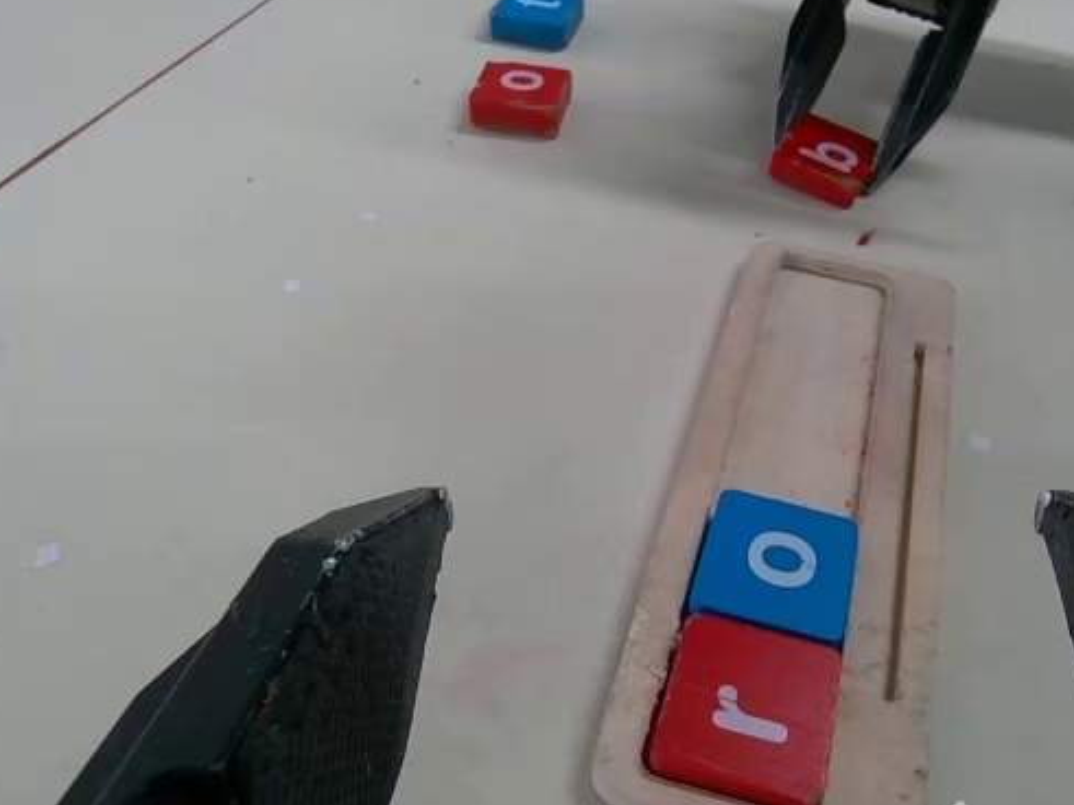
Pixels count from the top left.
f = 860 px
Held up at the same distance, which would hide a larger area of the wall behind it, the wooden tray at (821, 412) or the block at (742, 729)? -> the wooden tray
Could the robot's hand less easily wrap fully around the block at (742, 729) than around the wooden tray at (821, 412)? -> no
